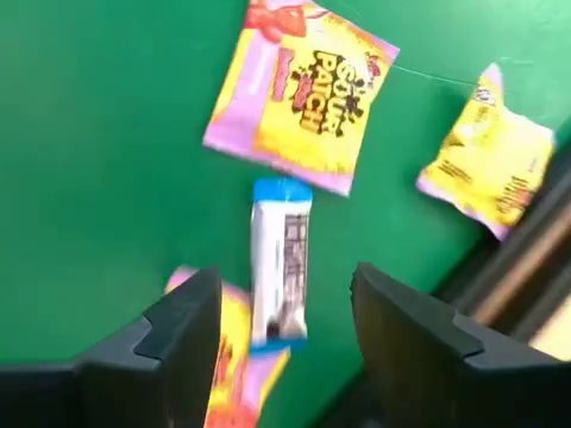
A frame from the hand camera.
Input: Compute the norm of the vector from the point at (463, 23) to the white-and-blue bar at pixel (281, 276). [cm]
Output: Roughly 18.0 cm in a straight line.
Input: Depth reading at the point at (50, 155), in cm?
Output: Roughly 15.8 cm.
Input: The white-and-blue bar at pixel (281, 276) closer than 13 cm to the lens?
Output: no
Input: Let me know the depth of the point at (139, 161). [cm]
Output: About 17.3 cm from the camera.
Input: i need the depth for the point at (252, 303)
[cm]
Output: Approximately 20.0 cm.
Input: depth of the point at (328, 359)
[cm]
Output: 22.9 cm, roughly.
